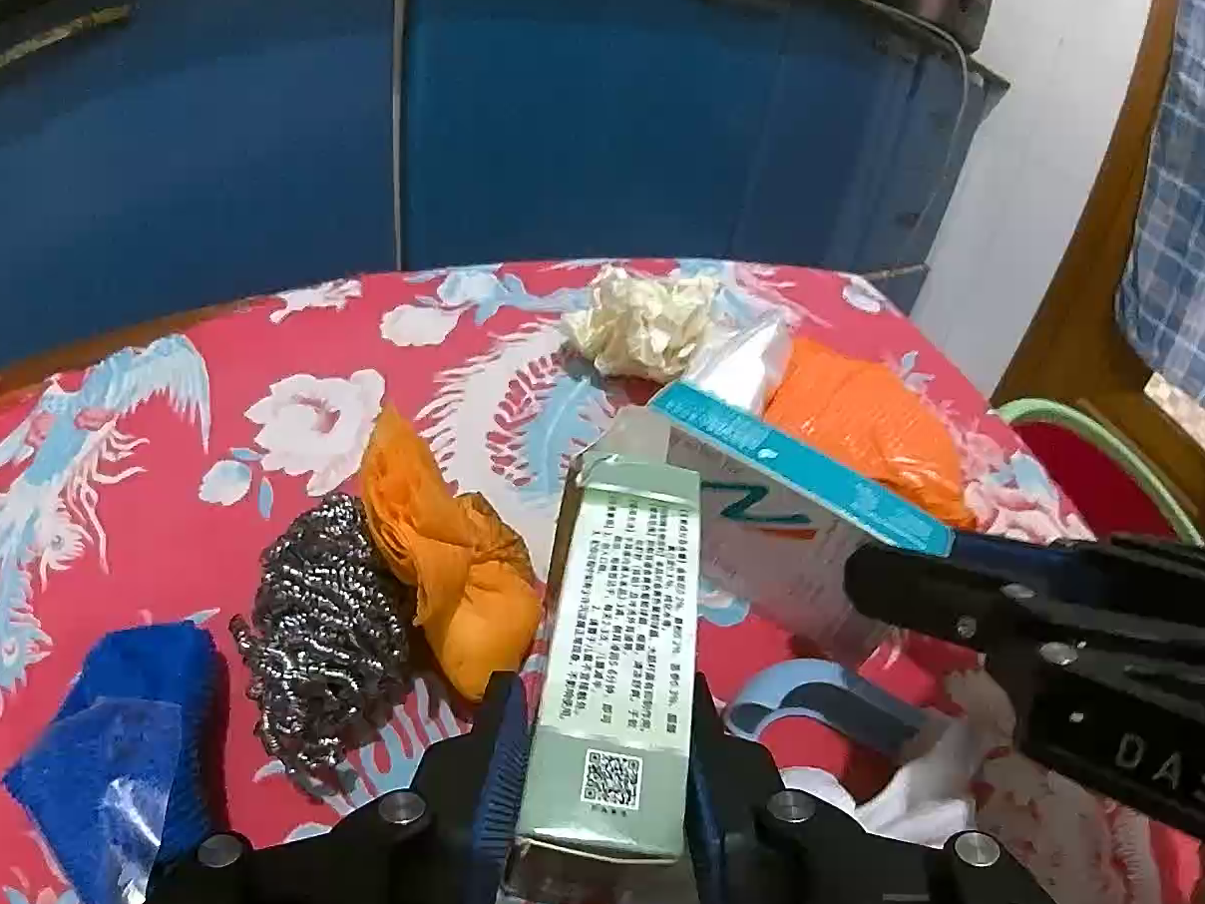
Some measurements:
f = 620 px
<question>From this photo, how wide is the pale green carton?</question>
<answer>2.5 centimetres.</answer>
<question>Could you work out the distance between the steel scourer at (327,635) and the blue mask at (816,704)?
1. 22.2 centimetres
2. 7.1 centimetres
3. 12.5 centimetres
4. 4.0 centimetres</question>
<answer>3.</answer>
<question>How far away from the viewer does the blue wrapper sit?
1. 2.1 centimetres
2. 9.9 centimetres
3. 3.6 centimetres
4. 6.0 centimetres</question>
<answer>2.</answer>
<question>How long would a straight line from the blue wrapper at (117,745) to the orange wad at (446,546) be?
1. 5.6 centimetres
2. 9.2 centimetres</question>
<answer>2.</answer>
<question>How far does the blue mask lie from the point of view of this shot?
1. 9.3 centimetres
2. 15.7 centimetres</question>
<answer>2.</answer>
